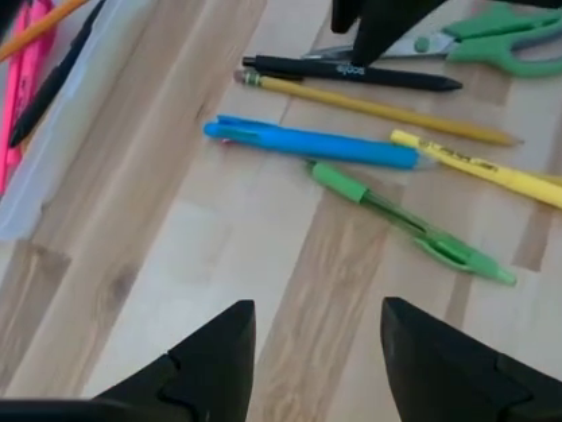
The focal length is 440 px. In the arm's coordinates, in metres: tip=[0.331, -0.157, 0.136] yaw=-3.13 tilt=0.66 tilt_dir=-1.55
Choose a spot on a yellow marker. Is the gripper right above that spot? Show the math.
Yellow marker: at (554, 190)
Spot straight below the gripper: (302, 357)
Offset right in the image ≈ 0.148 m
Offset up in the image ≈ 0.092 m
Image right, in the arm's axes = (cos(yaw), sin(yaw)) = (cos(-3.13), sin(-3.13)) = (-1.000, -0.012)
Image up, in the arm's axes = (-sin(yaw), cos(yaw)) = (0.012, -1.000)
Move = offset right * image right + offset up * image up = 0.148 * (-1.000, -0.012) + 0.092 * (0.012, -1.000) = (-0.147, -0.094) m
New position = tip + move = (0.331, -0.157) + (-0.147, -0.094) = (0.184, -0.251) m
Distance to move = sqrt((-0.147)^2 + (-0.094)^2) = 0.174 m
Lined up (within 0.02 m)? 0.174 >= 0.02, so no
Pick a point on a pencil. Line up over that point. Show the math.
Pencil: at (464, 130)
Spot straight below the gripper: (302, 357)
Offset right in the image ≈ 0.104 m
Offset up in the image ≈ 0.138 m
Image right, in the arm's axes = (cos(yaw), sin(yaw)) = (cos(-3.13), sin(-3.13)) = (-1.000, -0.012)
Image up, in the arm's axes = (-sin(yaw), cos(yaw)) = (0.012, -1.000)
Move = offset right * image right + offset up * image up = 0.104 * (-1.000, -0.012) + 0.138 * (0.012, -1.000) = (-0.102, -0.139) m
New position = tip + move = (0.331, -0.157) + (-0.102, -0.139) = (0.229, -0.296) m
Distance to move = sqrt((-0.102)^2 + (-0.139)^2) = 0.172 m
Lined up before moving (within 0.02 m)? 0.172 >= 0.02, so no
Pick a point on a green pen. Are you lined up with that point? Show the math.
Green pen: at (446, 248)
Spot straight below the gripper: (302, 357)
Offset right in the image ≈ 0.083 m
Offset up in the image ≈ 0.059 m
Image right, in the arm's axes = (cos(yaw), sin(yaw)) = (cos(-3.13), sin(-3.13)) = (-1.000, -0.012)
Image up, in the arm's axes = (-sin(yaw), cos(yaw)) = (0.012, -1.000)
Move = offset right * image right + offset up * image up = 0.083 * (-1.000, -0.012) + 0.059 * (0.012, -1.000) = (-0.082, -0.060) m
New position = tip + move = (0.331, -0.157) + (-0.082, -0.060) = (0.249, -0.217) m
Distance to move = sqrt((-0.082)^2 + (-0.060)^2) = 0.102 m
Lined up (within 0.02 m)? 0.102 >= 0.02, so no
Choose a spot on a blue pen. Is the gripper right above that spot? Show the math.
Blue pen: at (306, 143)
Spot straight below the gripper: (302, 357)
Offset right in the image ≈ 0.003 m
Offset up in the image ≈ 0.128 m
Image right, in the arm's axes = (cos(yaw), sin(yaw)) = (cos(-3.13), sin(-3.13)) = (-1.000, -0.012)
Image up, in the arm's axes = (-sin(yaw), cos(yaw)) = (0.012, -1.000)
Move = offset right * image right + offset up * image up = 0.003 * (-1.000, -0.012) + 0.128 * (0.012, -1.000) = (-0.001, -0.128) m
New position = tip + move = (0.331, -0.157) + (-0.001, -0.128) = (0.330, -0.285) m
Distance to move = sqrt((-0.001)^2 + (-0.128)^2) = 0.128 m
Lined up (within 0.02 m)? 0.128 >= 0.02, so no
